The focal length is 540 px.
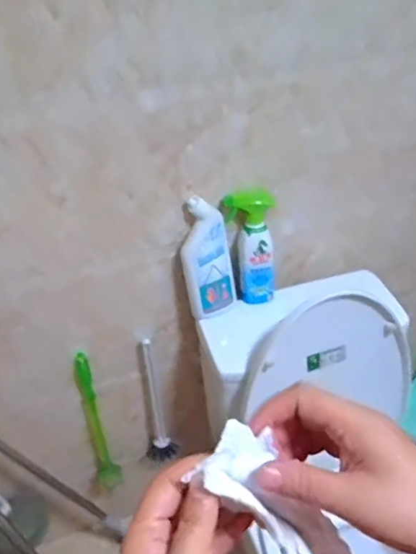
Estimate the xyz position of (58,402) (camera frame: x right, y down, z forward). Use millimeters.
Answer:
(-298, 248, 1079)

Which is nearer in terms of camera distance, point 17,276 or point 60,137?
point 60,137

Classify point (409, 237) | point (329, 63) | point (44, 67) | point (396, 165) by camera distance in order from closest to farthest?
point (44, 67) → point (329, 63) → point (396, 165) → point (409, 237)

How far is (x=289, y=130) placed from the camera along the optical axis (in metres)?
0.873

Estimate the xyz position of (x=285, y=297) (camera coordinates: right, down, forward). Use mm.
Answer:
(152, 40, 1066)

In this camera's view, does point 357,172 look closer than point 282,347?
No

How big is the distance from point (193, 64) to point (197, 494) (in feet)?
2.005

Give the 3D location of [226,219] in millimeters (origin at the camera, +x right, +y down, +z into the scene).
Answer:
(33, -100, 936)

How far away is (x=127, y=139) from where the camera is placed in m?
0.814

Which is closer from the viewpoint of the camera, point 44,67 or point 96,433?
point 44,67

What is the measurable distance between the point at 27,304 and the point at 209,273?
0.318 metres

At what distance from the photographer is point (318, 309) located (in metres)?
0.891

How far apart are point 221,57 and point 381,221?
49.9 centimetres

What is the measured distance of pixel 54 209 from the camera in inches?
32.98

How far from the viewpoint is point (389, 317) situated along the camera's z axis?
90.7 cm

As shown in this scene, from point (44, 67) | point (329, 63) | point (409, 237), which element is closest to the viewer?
point (44, 67)

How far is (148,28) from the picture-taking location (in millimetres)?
711

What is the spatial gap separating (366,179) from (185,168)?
0.361m

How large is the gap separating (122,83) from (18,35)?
14.7 cm

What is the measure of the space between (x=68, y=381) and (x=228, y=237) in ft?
1.400

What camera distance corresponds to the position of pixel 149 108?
78.9 cm

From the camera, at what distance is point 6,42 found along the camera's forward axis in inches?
26.58

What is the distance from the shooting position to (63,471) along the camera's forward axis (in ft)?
3.737
